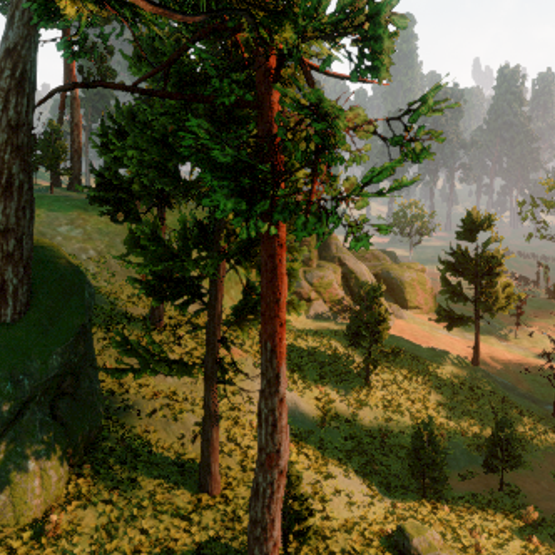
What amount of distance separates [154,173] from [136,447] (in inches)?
406

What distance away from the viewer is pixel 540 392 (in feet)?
133

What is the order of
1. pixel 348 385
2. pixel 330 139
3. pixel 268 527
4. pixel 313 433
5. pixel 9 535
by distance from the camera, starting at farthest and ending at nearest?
pixel 348 385 > pixel 313 433 > pixel 9 535 > pixel 268 527 > pixel 330 139

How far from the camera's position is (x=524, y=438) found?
32.8 meters

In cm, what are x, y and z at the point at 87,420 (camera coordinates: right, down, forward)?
(-660, 488, 1854)

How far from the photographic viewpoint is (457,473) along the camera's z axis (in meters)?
28.4

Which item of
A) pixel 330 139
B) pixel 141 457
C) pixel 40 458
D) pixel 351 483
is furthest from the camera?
pixel 351 483

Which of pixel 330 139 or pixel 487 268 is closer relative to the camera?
pixel 330 139

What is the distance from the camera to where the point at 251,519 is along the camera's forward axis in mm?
12907

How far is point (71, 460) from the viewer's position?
1765 centimetres

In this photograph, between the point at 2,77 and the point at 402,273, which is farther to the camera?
the point at 402,273

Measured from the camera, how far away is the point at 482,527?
73.6 ft

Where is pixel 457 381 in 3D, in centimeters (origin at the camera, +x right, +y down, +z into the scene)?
(1197, 686, 3720)

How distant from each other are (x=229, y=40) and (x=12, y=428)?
43.3 ft

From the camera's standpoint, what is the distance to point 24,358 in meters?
17.0

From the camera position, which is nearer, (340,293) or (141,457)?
(141,457)

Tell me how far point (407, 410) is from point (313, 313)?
13.8 metres

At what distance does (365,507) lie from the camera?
21823 millimetres

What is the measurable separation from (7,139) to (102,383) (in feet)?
35.9

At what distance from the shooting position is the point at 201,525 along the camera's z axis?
17.6m

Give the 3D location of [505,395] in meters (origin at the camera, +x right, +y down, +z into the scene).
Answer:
(15.21, 7.75, 37.40)

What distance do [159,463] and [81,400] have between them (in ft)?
12.2

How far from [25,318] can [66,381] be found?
103 inches
